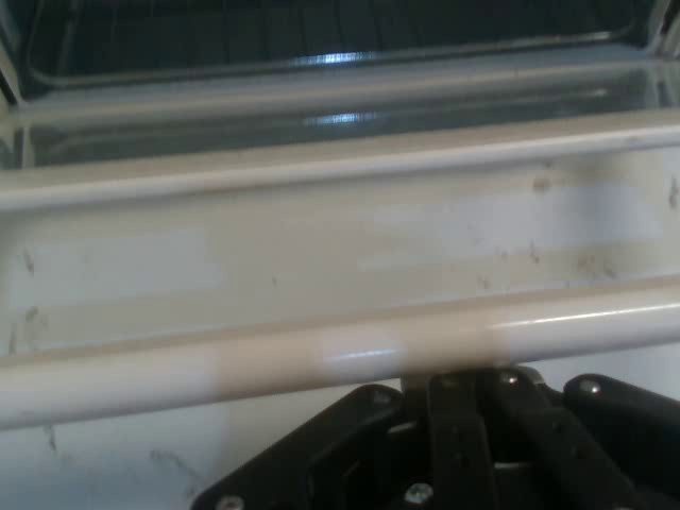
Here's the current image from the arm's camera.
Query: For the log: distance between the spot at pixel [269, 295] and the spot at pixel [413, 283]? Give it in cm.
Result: 7.9
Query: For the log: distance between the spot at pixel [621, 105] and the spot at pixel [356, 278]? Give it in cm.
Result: 21.5
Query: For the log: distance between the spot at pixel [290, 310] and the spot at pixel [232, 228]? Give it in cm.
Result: 6.7
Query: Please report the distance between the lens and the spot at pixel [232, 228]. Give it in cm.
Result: 37.5
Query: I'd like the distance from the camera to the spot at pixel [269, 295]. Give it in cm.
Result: 34.8
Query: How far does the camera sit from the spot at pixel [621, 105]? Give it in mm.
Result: 419
